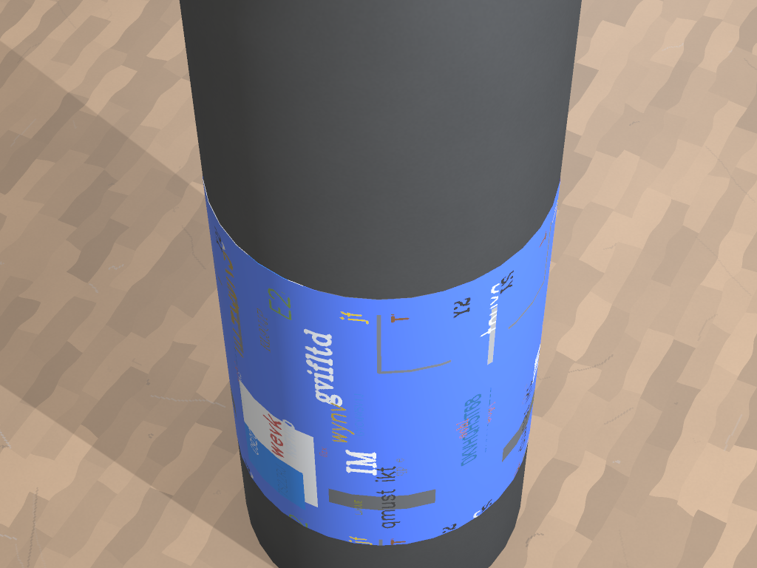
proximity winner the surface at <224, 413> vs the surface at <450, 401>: surface at <450, 401>
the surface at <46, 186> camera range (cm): 61.2
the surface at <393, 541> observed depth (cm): 47.3
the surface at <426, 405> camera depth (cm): 42.1
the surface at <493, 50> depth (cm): 33.0
